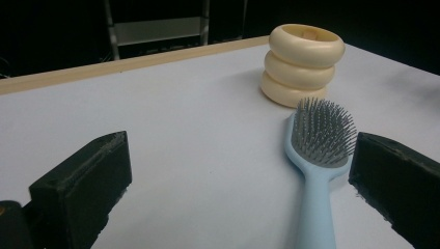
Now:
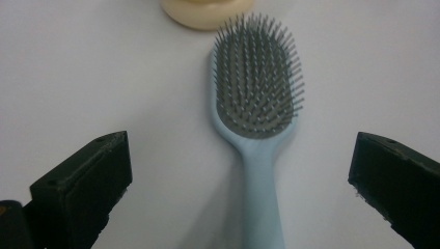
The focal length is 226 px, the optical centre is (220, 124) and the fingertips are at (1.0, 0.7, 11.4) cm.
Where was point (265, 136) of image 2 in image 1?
[325, 166]
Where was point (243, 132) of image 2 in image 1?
[308, 158]
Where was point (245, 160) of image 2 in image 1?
[306, 178]
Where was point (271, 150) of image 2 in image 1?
[328, 177]
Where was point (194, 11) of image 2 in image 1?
[282, 92]
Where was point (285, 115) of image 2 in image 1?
[341, 156]
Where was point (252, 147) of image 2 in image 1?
[314, 169]
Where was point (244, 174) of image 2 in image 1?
[304, 190]
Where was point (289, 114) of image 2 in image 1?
[344, 157]
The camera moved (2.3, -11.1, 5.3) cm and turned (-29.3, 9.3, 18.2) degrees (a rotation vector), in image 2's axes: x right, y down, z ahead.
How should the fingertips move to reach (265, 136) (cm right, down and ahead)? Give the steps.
In image 1: (325, 166)
Lens distortion: small
Without the rotation = (325, 166) rotated by (29.3, -9.3, -18.2) degrees = (278, 19)
Shift in y = 19 - 136 = -117 px
Pixels from centre = 19 - 124 = -105 px
Depth = (focal length * move down - pixels from centre * move ahead) / shift = (226 * (-11.1) - (-105) * 5.3) / (-117) = (-2508.6 - (-556.5)) / (-117) = -1952.1 / (-117) = 16.7 cm
Right of the camera = (x - centre x) * depth / focal length = (265 - 220) * 16.7 / 226 = 3.3 cm
Down from the camera = (y - centre y) * depth / focal length = (136 - 124) * 16.7 / 226 = 0.9 cm
Offset = (right, down, depth) - fingertips = (3.3, 0.9, 16.7) - (1.0, 0.7, 11.4) = (2.3, 0.2, 5.3) cm
Would closing now pinch that exact spot? no
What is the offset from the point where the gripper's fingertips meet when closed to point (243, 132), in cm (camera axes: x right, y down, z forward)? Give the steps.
In image 1: (308, 158)
Lens distortion: small
Without the rotation = (308, 158) rotated by (29.3, -9.3, -18.2) degrees = (261, 16)
Shift in y = 16 - 132 = -116 px
Pixels from centre = 16 - 124 = -108 px
Depth = (focal length * move down - pixels from centre * move ahead) / shift = (226 * (-11.1) - (-108) * 5.3) / (-116) = (-2508.6 - (-572.4)) / (-116) = -1936.2 / (-116) = 16.7 cm
Right of the camera = (x - centre x) * depth / focal length = (243 - 220) * 16.7 / 226 = 1.7 cm
Down from the camera = (y - centre y) * depth / focal length = (132 - 124) * 16.7 / 226 = 0.6 cm
Offset = (right, down, depth) - fingertips = (1.7, 0.6, 16.7) - (1.0, 0.7, 11.4) = (0.7, -0.1, 5.3) cm
Would closing now pinch that exact spot? no
